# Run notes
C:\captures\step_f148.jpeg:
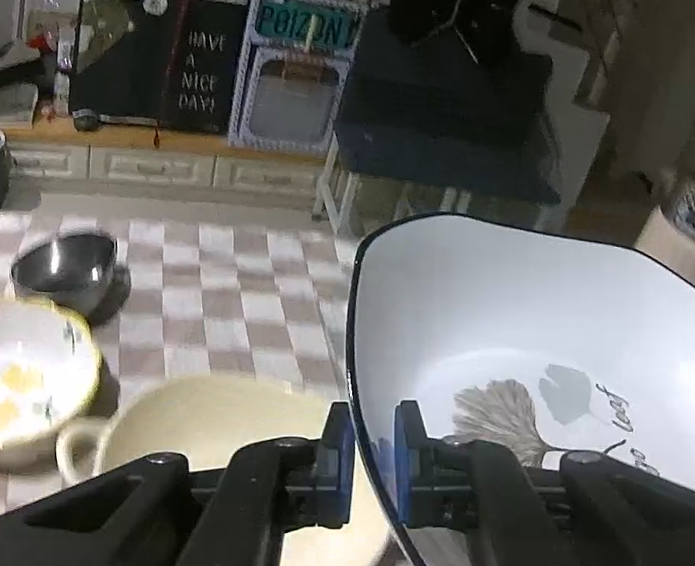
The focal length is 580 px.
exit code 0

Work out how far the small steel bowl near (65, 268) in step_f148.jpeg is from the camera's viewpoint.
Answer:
About 0.487 metres from the camera.
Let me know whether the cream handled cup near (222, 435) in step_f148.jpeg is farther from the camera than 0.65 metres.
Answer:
No.
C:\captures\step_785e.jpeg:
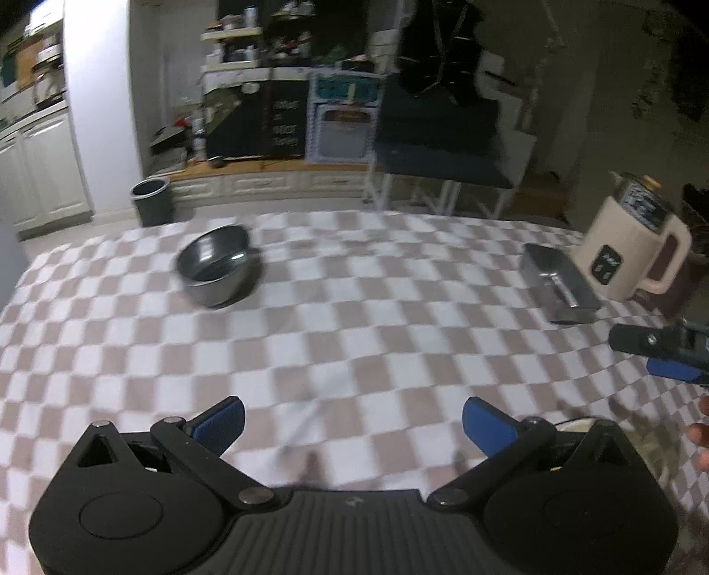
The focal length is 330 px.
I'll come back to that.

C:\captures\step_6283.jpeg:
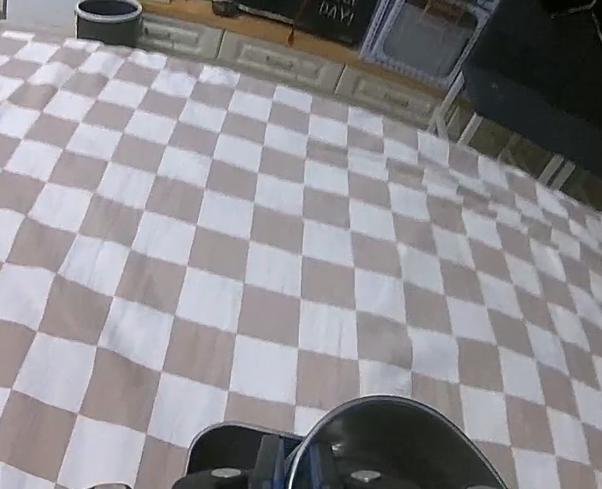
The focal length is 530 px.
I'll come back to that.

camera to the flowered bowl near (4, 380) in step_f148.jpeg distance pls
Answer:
Roughly 0.379 metres from the viewpoint.
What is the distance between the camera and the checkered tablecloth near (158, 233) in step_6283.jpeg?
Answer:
0.344 metres from the camera.
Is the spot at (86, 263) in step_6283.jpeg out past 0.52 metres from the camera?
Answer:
No.
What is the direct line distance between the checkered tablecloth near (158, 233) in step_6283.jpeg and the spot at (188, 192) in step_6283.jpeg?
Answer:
Somewhere around 0.049 metres.
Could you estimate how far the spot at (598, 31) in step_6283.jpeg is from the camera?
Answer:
Roughly 1.646 metres.
